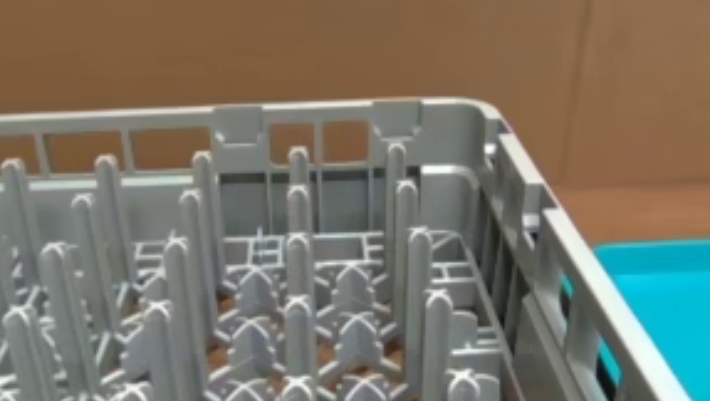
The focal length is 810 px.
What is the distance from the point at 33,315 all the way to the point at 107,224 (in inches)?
6.85

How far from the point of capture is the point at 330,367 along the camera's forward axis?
1.277ft

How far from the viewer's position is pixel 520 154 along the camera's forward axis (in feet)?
1.30

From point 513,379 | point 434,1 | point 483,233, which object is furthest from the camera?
point 434,1

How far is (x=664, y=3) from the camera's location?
22.82 inches

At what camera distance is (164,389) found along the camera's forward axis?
0.32 meters

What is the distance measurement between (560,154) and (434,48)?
0.13 m

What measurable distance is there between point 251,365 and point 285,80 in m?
0.28

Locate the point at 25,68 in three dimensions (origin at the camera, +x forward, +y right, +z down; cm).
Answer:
(59.4, -24.3, -9.7)

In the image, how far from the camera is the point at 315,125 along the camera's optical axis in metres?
0.49

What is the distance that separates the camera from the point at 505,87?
60.2 cm

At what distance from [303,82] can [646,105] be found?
0.25m

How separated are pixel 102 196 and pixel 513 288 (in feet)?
0.79

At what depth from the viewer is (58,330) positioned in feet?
1.19

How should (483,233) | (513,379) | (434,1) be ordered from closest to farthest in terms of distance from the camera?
(513,379) < (483,233) < (434,1)

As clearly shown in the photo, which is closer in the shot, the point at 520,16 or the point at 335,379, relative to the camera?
the point at 335,379

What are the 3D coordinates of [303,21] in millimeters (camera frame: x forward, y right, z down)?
(578, -38, -124)

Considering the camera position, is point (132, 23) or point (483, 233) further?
point (132, 23)

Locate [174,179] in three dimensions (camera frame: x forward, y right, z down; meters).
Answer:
(0.495, -0.112, -0.012)

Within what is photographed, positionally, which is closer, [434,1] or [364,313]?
[364,313]

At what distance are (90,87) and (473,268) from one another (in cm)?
32.3

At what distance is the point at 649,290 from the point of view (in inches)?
18.92

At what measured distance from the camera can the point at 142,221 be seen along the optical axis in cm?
49.5
